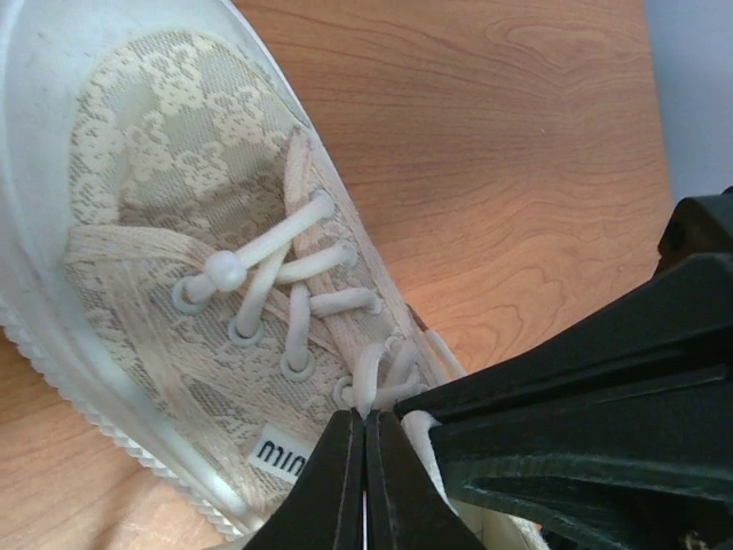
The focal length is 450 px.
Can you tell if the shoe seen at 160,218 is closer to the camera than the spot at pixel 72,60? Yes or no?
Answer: no
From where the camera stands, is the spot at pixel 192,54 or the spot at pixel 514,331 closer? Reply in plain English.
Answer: The spot at pixel 192,54 is nearer.
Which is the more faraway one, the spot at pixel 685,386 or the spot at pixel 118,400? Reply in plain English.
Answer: It's the spot at pixel 118,400.
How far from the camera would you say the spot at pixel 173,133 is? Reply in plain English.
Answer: Estimated at 11.6 cm.
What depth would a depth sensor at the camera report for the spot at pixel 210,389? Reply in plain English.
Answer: Somewhere near 10.7 cm.
